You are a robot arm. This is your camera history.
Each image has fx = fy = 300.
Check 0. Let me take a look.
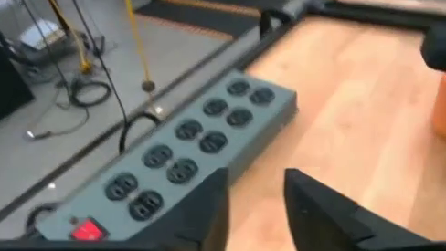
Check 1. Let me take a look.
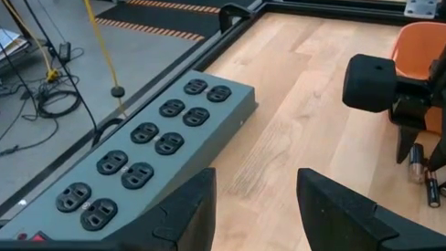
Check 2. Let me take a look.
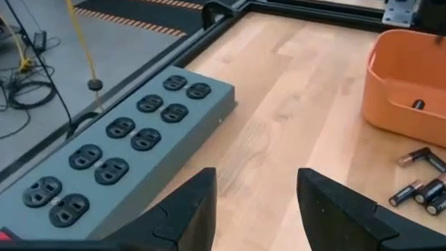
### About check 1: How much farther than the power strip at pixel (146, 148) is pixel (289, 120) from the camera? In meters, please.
0.06 m.

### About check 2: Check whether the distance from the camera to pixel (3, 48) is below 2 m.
Nope.

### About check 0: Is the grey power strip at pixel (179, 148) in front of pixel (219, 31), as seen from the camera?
Yep.

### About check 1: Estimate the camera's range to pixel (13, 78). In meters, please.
2.43 m.

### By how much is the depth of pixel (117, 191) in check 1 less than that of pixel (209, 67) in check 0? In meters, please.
1.93 m.

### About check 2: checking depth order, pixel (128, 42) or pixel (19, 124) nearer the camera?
Pixel (19, 124).

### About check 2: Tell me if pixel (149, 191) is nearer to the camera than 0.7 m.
Yep.

